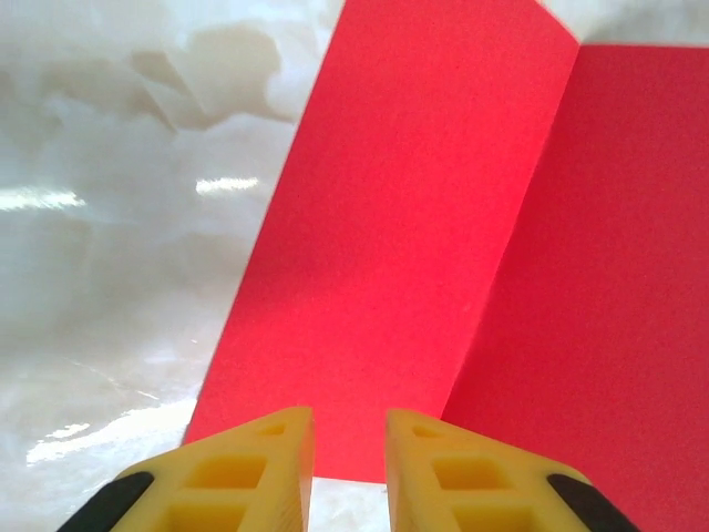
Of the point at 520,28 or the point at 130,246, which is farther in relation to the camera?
the point at 520,28

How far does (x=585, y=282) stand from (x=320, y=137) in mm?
103

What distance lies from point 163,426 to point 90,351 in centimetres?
3.2

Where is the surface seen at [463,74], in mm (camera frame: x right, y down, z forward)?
(41, -69, 154)

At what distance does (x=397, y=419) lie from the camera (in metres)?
0.084

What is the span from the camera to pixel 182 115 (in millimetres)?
119

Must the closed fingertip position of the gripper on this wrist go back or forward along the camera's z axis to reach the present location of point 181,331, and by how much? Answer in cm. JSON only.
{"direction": "forward", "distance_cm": 3.6}

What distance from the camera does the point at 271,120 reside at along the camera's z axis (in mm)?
129

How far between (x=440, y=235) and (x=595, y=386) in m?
0.072

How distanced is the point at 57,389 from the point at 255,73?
10.4 centimetres

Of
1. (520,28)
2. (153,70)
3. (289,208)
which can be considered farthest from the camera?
(520,28)

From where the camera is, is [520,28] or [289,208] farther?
[520,28]

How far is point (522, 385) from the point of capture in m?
0.157

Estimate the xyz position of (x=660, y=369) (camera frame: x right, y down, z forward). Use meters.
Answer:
(0.093, 0.030, 0.128)

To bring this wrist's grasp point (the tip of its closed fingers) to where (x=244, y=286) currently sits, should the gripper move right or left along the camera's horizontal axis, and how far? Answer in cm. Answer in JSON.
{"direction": "left", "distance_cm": 3.3}

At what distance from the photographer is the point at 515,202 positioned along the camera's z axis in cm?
17.5

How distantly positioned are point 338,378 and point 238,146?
0.084 m

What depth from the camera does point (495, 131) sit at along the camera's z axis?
164 mm

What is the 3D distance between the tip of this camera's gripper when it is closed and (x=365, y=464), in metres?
0.083

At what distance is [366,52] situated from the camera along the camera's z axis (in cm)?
13.7

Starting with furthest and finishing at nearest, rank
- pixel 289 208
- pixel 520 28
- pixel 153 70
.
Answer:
1. pixel 520 28
2. pixel 289 208
3. pixel 153 70

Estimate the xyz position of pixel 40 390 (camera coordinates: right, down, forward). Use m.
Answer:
(-0.083, 0.033, 0.117)

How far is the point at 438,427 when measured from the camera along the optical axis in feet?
0.265

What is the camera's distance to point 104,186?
0.375 feet

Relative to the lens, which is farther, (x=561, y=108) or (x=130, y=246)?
(x=561, y=108)

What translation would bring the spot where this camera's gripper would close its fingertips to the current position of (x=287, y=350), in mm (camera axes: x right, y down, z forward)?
(-21, -7, 51)
